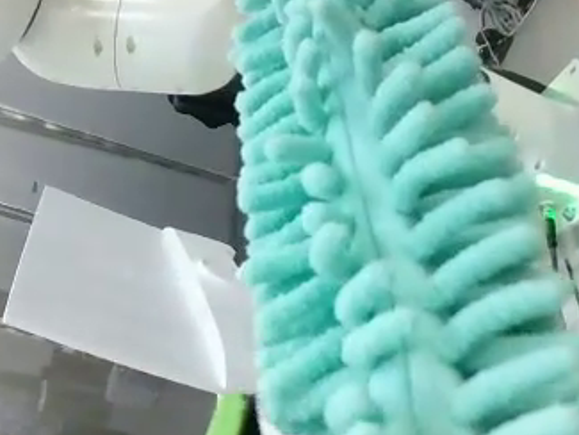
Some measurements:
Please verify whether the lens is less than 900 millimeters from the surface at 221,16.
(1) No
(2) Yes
(2)
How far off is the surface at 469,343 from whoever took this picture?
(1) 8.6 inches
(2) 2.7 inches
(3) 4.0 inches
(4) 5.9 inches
(3)
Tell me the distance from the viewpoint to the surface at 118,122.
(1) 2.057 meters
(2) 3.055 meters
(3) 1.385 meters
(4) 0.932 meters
(2)
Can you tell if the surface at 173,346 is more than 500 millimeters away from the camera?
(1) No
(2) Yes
(2)
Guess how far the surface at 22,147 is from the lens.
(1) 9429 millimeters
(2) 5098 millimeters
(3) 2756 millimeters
(3)
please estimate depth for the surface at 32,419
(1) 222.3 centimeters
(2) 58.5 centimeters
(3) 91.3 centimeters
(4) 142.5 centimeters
(1)
